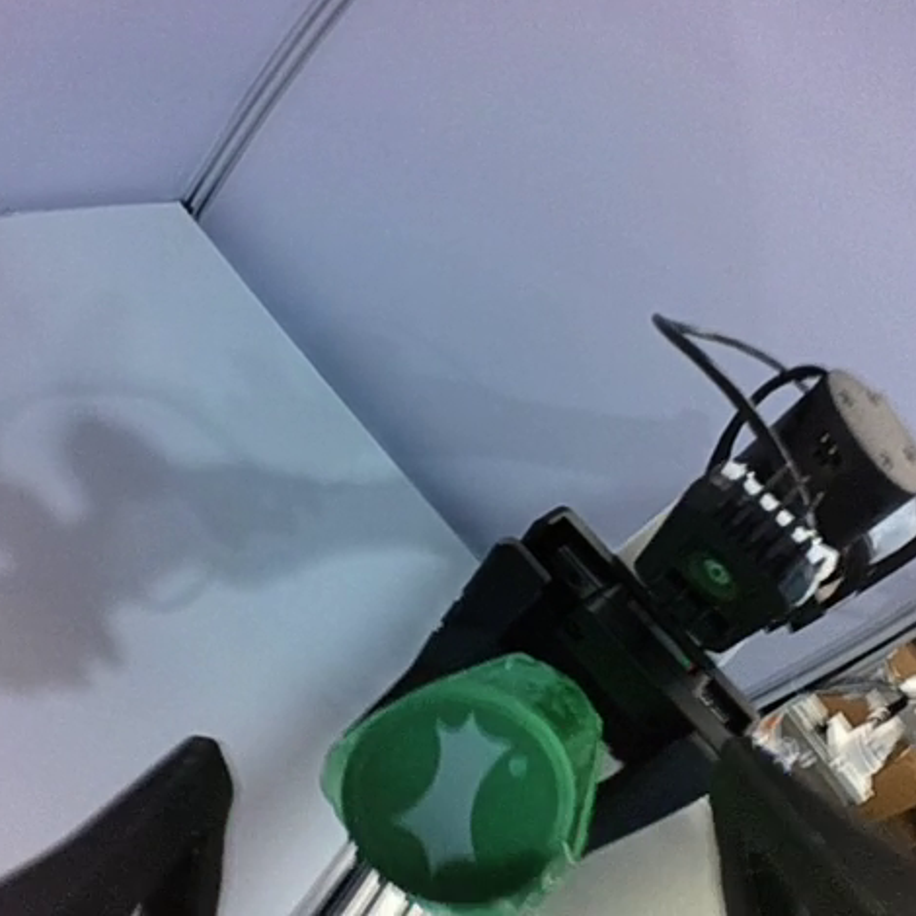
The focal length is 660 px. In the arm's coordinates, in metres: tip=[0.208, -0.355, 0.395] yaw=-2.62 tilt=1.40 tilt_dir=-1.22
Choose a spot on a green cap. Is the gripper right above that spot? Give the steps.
Green cap: pixel (460, 807)
Going straight down, the gripper lands at: (17, 891)
Gap right in the image ≈ -0.015 m (measured parallel to the ground, though from here the point appears right of the landing spot)
Gap up in the image ≈ -0.011 m (measured parallel to the ground, though from here the point appears above the landing spot)
Image right, in the arm's axes = (cos(yaw), sin(yaw)) = (cos(-2.62), sin(-2.62)) = (-0.867, -0.498)
Image up, in the arm's axes = (-sin(yaw), cos(yaw)) = (0.498, -0.867)
Move = gap right × image right + gap up × image up = -0.015 × (-0.867, -0.498) + (-0.011) × (0.498, -0.867) = (0.008, 0.017) m
Target = tip + move = (0.208, -0.355) + (0.008, 0.017) = (0.216, -0.338) m
Length of the move = √(0.008² + 0.017²) = 0.019 m
Lined up (within 0.02 m)? 0.019 < 0.02, so yes
